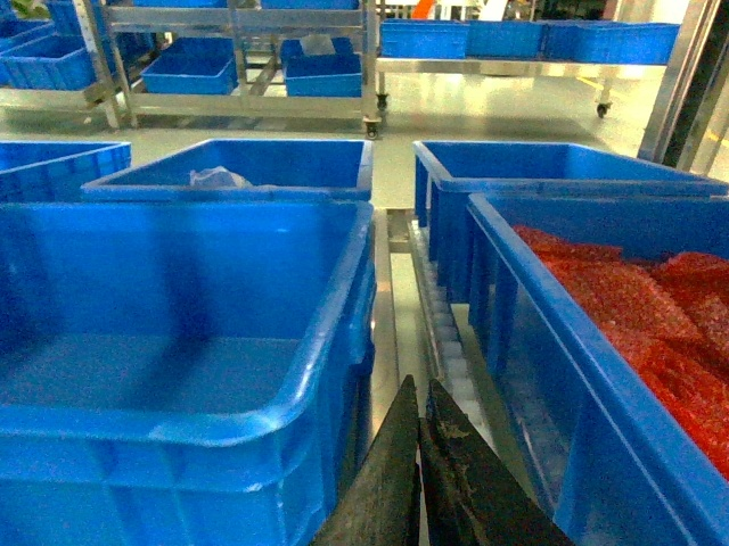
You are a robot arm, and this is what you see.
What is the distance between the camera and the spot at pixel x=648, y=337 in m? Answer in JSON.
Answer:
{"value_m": 0.374}
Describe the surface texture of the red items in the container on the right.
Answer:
They have a rough, mesh-like or netted texture.
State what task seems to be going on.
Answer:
It looks like items are being picked from or sorted between bins with a gripper.
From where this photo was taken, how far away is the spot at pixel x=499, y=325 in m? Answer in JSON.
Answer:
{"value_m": 0.431}
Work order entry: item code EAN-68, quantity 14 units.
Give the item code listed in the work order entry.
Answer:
The item code listed is EAN-68.
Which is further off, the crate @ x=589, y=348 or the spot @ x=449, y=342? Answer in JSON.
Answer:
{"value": "spot @ x=449, y=342"}
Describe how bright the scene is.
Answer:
The scene is brightly and fairly evenly lit.
